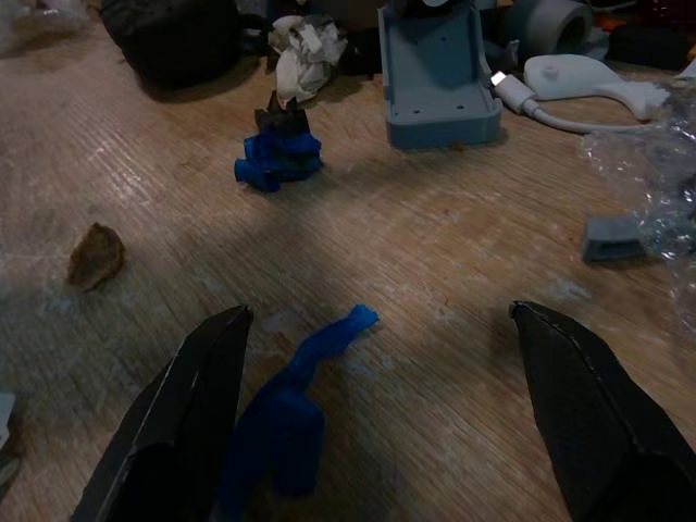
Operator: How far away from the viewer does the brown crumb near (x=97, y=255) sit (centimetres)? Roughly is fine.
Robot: approx. 15 cm
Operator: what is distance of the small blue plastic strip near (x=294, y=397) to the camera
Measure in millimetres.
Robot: approx. 105 mm
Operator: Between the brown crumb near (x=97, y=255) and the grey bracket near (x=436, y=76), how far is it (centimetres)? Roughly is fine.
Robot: approx. 16 cm
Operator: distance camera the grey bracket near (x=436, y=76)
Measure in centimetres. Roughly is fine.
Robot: approx. 20 cm
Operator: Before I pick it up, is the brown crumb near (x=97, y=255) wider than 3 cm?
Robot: no
